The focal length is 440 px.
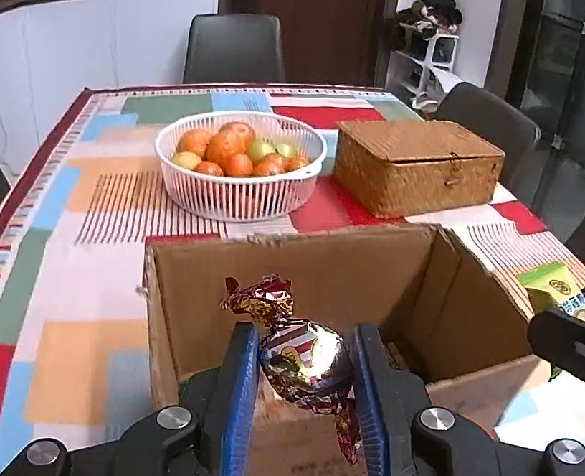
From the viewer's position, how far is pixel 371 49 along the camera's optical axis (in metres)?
2.389

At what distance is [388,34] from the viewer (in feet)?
7.385

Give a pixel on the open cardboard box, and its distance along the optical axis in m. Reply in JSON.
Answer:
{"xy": [461, 268], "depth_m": 0.330}

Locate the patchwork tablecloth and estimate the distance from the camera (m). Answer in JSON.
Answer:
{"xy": [74, 362], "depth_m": 0.382}

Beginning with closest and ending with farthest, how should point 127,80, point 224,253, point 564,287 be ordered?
point 564,287 < point 224,253 < point 127,80

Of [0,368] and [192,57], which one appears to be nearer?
[0,368]

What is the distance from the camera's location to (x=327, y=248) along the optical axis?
33.2cm

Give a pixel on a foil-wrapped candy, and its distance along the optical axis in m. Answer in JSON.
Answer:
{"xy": [303, 358], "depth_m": 0.116}

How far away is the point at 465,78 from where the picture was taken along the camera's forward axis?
2.050 m

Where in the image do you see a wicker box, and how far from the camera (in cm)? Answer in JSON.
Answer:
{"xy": [418, 175], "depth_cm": 61.4}

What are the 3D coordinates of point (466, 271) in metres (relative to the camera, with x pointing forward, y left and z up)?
(0.324, -0.135, -0.027)

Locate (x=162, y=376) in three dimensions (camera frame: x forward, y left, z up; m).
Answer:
(0.223, 0.070, -0.075)

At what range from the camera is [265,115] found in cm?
76.0

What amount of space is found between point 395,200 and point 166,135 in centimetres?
36.3

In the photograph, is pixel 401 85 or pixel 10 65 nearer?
pixel 10 65

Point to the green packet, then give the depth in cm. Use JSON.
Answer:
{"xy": [550, 286], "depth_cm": 13.9}

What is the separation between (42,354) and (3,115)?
151.8cm

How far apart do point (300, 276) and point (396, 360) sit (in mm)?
142

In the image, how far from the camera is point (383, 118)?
3.362 feet

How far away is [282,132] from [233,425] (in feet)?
2.297

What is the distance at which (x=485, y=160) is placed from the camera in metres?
0.655

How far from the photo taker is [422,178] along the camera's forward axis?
0.622 metres
